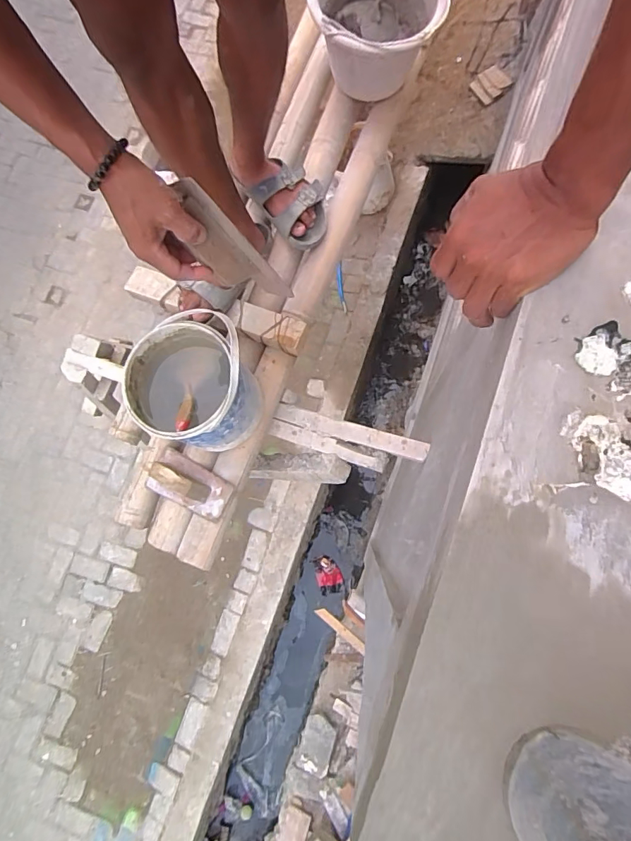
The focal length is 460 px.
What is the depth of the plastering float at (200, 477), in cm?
84.2
